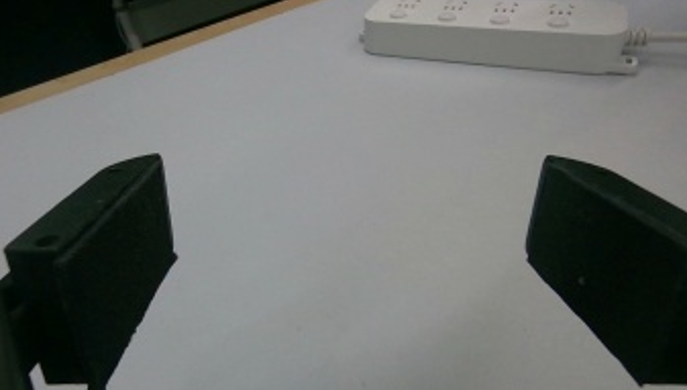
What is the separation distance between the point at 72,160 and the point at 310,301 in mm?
240

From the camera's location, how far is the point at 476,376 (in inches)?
7.03

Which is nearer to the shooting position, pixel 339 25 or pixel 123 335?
pixel 123 335

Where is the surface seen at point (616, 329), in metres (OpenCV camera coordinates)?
(0.049, 0.024, 0.082)

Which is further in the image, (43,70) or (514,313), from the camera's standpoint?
(43,70)

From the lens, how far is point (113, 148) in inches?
13.30

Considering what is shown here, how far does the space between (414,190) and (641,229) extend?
192mm

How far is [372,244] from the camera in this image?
0.237m

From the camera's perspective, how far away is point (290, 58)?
0.431 m

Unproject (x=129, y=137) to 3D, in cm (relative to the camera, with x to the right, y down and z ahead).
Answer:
(-17.3, -4.6, 34.8)

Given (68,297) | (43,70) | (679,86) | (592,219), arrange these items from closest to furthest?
1. (68,297)
2. (592,219)
3. (679,86)
4. (43,70)

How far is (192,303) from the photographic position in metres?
0.218

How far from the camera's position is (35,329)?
0.065m

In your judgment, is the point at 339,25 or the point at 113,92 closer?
the point at 113,92

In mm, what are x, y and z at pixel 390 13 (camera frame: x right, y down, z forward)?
(41, -163, 400)

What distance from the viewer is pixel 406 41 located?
39.2cm

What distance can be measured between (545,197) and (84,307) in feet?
0.302

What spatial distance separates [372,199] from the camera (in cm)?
26.5

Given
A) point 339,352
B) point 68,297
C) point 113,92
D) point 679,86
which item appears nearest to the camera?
point 68,297

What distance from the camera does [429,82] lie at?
365mm

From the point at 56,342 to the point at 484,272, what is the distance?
18.9 cm

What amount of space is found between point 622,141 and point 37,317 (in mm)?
314

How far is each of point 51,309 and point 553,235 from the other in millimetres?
95
